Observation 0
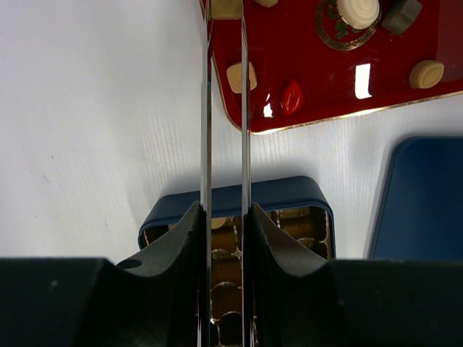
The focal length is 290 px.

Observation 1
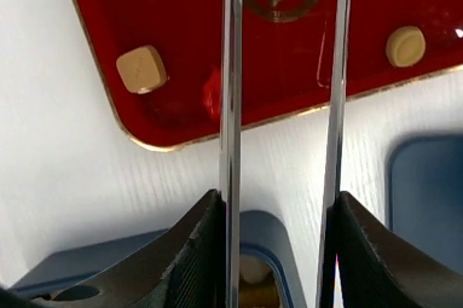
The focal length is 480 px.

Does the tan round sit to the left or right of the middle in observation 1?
right
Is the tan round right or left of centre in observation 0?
right
